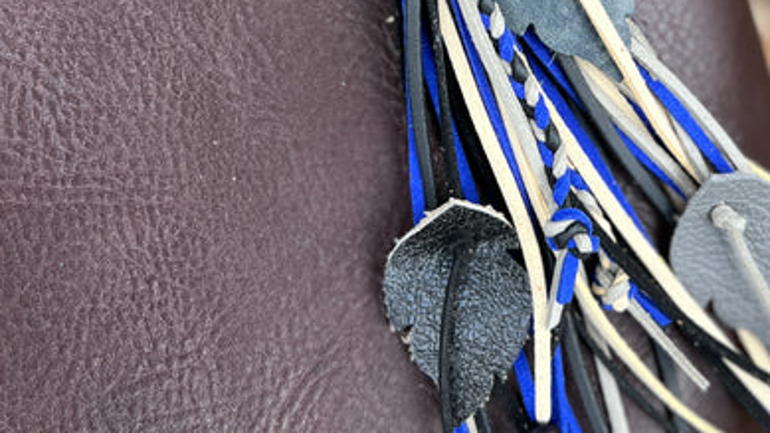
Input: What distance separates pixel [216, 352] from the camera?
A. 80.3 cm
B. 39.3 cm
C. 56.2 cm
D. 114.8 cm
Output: B
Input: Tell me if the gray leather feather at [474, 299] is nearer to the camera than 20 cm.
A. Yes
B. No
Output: B
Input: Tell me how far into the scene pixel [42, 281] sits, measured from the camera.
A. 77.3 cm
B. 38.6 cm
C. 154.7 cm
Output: B
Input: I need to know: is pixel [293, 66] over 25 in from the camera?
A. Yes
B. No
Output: B
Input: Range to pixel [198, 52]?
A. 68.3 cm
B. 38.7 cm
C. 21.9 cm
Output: B
